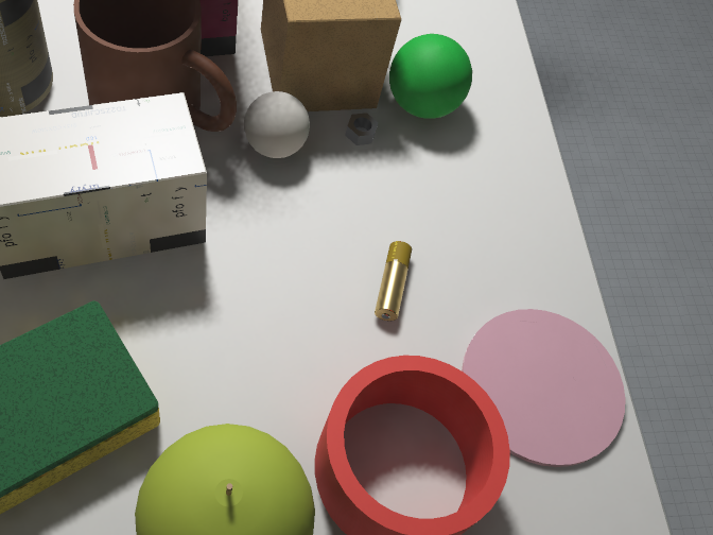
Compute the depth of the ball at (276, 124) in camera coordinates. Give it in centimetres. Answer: approx. 50.7 cm
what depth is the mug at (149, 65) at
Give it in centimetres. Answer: approx. 46.6 cm
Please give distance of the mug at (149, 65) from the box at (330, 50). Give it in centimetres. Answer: approx. 11.8 cm
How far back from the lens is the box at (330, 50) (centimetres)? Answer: approx. 51.8 cm
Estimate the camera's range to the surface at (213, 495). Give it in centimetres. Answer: approx. 34.7 cm
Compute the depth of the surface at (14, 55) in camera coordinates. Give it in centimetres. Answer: approx. 47.8 cm
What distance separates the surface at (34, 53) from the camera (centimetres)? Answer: approx. 49.3 cm
